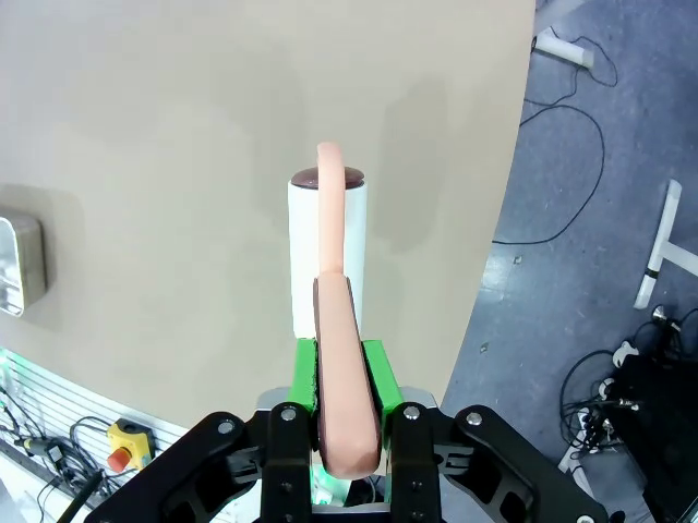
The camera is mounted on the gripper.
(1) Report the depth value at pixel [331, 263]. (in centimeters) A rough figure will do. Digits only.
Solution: 20
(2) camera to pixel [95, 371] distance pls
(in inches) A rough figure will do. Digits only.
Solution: 17
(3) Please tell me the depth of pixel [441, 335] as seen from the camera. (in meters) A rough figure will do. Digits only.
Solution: 0.38
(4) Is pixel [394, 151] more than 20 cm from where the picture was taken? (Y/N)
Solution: Y
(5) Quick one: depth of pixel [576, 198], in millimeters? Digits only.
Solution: 1142
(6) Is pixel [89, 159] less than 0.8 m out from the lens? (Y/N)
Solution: Y
